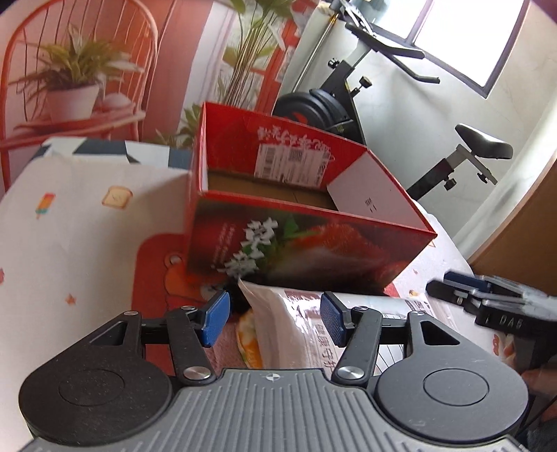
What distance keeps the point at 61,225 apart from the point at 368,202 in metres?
0.47

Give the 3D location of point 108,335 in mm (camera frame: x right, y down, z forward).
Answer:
(-58, 35, 73)

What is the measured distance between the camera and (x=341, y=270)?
11.79 inches

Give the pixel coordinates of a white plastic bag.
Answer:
[299, 330]

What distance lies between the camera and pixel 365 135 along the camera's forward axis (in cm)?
128.9

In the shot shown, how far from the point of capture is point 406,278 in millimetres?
420

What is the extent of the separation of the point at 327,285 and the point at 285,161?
236 mm

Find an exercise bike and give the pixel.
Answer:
(339, 80)

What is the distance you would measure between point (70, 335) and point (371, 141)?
145.1cm

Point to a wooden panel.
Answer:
[522, 223]

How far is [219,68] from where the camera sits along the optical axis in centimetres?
66.7

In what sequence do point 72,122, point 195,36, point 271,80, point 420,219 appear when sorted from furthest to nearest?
point 271,80 > point 195,36 > point 72,122 > point 420,219

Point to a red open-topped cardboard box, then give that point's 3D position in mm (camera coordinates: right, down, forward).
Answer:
[306, 243], at (33, 8, 253)

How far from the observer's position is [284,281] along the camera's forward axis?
0.957ft

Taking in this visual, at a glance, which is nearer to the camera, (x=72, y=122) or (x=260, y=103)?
(x=72, y=122)

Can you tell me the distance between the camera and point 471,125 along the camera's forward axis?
84.8 centimetres

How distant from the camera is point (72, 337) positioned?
17.4cm

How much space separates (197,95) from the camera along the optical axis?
696mm

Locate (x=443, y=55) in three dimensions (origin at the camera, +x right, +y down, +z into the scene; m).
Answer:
(0.930, -0.981, 0.912)

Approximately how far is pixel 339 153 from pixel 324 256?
0.26 meters

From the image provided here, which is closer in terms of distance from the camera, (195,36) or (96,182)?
(96,182)
